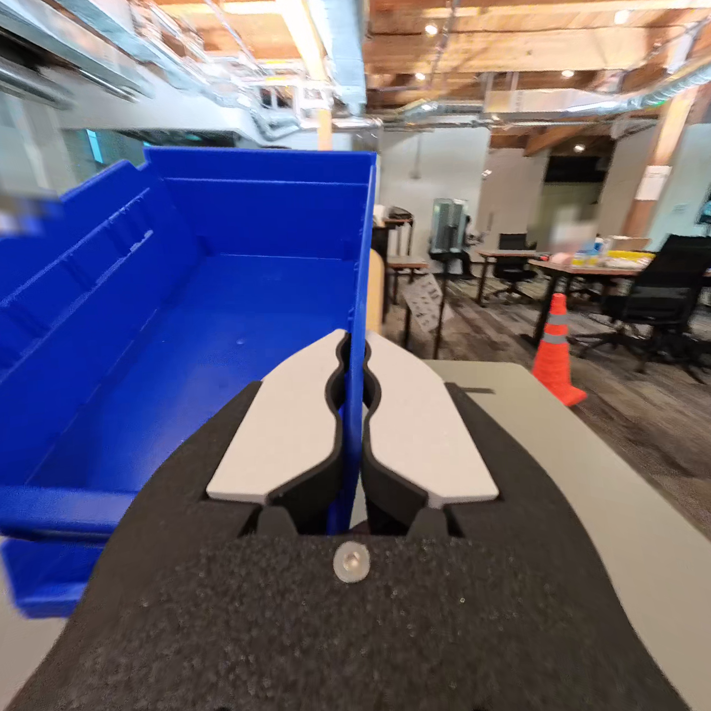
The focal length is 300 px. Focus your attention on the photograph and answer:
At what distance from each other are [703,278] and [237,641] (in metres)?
3.396

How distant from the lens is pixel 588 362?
2.563 metres

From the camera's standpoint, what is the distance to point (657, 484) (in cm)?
134.6

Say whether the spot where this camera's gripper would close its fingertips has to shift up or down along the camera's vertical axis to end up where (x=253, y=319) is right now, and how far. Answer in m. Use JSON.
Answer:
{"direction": "up", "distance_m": 0.023}

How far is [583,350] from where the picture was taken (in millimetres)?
2646

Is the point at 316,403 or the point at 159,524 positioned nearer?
the point at 159,524

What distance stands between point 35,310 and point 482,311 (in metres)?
4.397

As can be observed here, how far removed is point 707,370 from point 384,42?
504.2 centimetres

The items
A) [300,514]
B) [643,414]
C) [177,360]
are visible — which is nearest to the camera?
[300,514]

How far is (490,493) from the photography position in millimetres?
64

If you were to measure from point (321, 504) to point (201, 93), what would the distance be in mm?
5883

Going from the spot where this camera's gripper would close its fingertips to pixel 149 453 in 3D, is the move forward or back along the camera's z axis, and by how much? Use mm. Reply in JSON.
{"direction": "forward", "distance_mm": 42}

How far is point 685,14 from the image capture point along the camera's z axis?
3397mm

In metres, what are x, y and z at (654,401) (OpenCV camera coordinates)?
(1.998, 0.306, 1.993)

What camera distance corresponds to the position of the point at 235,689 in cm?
3.7

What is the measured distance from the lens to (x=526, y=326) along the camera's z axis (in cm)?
348.5

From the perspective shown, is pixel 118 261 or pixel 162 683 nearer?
pixel 162 683

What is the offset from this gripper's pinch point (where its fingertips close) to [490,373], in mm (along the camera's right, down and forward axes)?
(353, 57, 633)

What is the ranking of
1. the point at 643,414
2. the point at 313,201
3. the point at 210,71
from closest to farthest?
1. the point at 313,201
2. the point at 643,414
3. the point at 210,71

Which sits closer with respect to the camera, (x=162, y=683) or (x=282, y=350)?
(x=162, y=683)

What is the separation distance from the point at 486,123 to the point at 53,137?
677.0 centimetres

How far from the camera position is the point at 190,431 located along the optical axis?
7.72 inches

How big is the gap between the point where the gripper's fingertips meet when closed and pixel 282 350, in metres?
0.115

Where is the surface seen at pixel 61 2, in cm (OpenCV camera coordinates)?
(-260.8, -313.7, 264.8)

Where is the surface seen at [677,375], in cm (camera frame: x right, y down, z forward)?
(255.6, 16.0, 236.5)

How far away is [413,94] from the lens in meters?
4.760

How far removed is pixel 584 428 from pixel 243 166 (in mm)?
689
